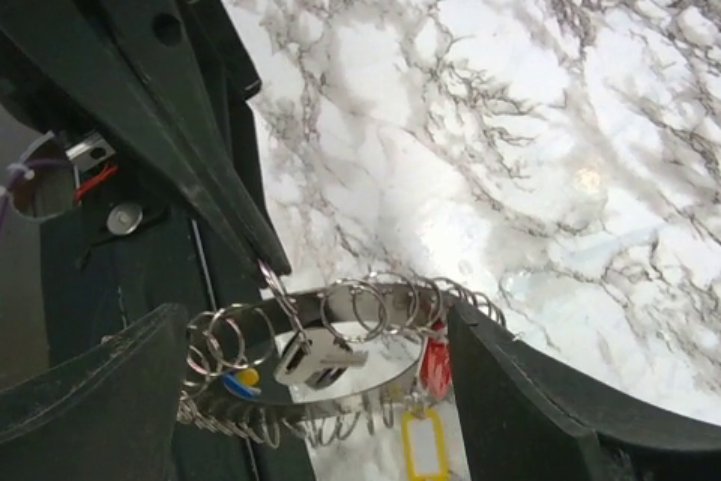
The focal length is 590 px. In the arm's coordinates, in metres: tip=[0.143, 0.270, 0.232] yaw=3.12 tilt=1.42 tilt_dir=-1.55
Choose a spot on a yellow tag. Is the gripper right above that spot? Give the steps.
Yellow tag: pixel (425, 450)
Spot straight below the gripper: (415, 470)
Error right in the picture: about 0.007 m
Error up in the picture: about 0.011 m
Picture right, in the arm's axes = (cos(yaw), sin(yaw)) = (cos(3.12), sin(3.12)) = (-1.000, 0.022)
Picture up, in the arm's axes = (-sin(yaw), cos(yaw)) = (-0.022, -1.000)
Move = error right * picture right + error up * picture up = 0.007 * (-1.000, 0.022) + 0.011 * (-0.022, -1.000) = (-0.007, -0.011) m
New position = tip + move = (0.143, 0.270) + (-0.007, -0.011) = (0.136, 0.259) m
Distance to move = sqrt((-0.007)^2 + (-0.011)^2) = 0.013 m
Lined up (within 0.02 m)? 0.013 < 0.02, so yes
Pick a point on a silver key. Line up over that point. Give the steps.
Silver key: pixel (313, 359)
Spot straight below the gripper: (415, 470)
Error right in the picture: about -0.015 m
Error up in the picture: about 0.009 m
Picture right, in the arm's axes = (cos(yaw), sin(yaw)) = (cos(3.12), sin(3.12)) = (-1.000, 0.022)
Picture up, in the arm's axes = (-sin(yaw), cos(yaw)) = (-0.022, -1.000)
Move = error right * picture right + error up * picture up = -0.015 * (-1.000, 0.022) + 0.009 * (-0.022, -1.000) = (0.015, -0.009) m
New position = tip + move = (0.143, 0.270) + (0.015, -0.009) = (0.158, 0.261) m
Distance to move = sqrt(0.015^2 + (-0.009)^2) = 0.017 m
Lined up before moving (within 0.02 m)? 0.017 < 0.02, so yes
